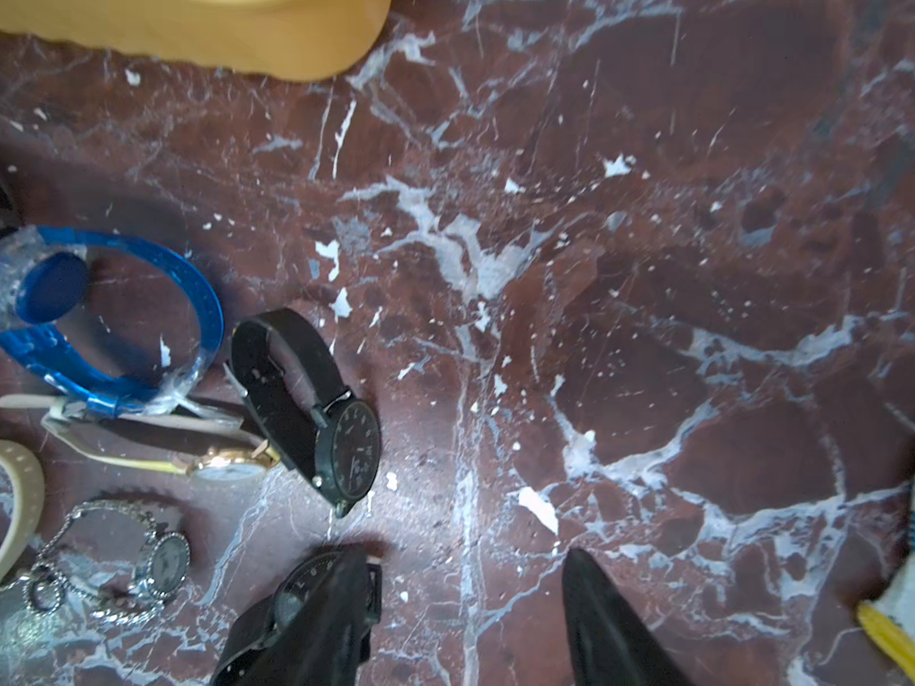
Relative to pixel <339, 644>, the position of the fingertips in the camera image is higher.
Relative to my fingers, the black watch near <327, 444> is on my left.
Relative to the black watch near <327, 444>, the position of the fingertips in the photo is lower.
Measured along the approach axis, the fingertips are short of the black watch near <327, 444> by 6.0 centimeters.
